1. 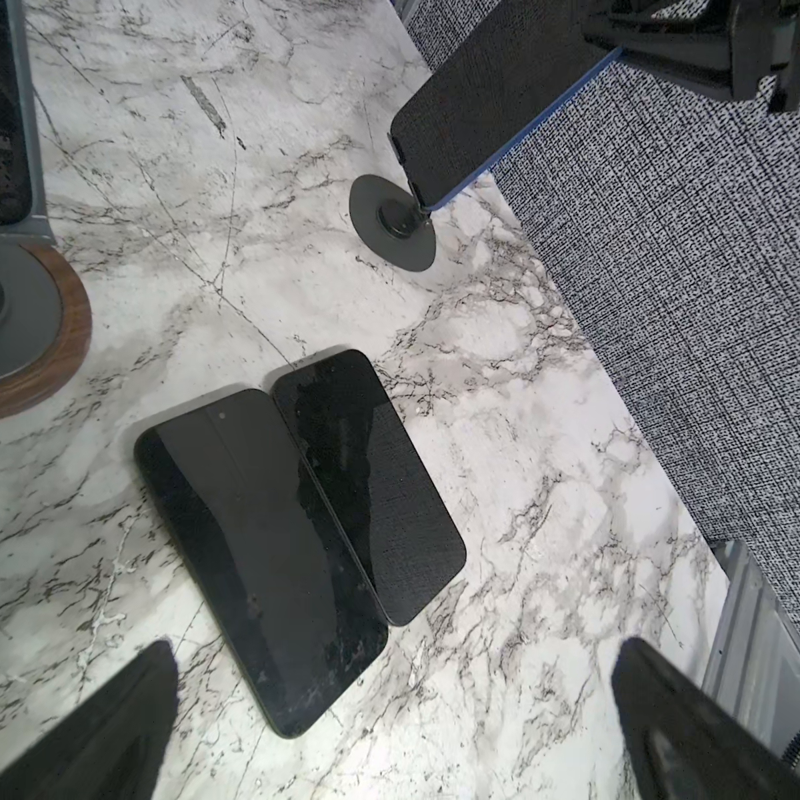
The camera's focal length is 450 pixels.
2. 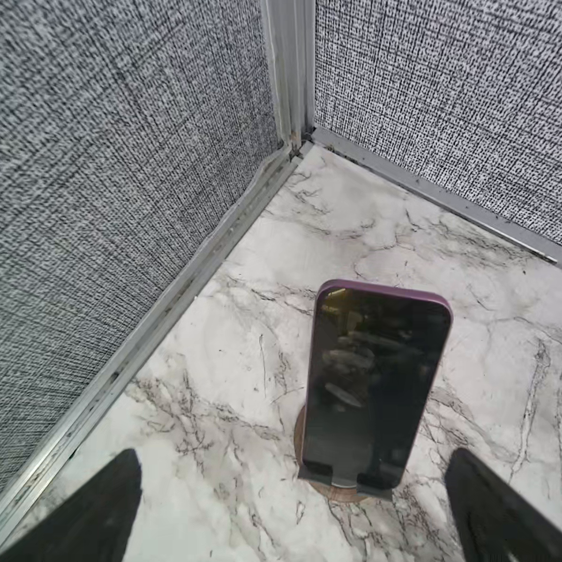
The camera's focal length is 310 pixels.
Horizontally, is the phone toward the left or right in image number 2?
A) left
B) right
B) right
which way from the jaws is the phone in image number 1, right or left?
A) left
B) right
A) left
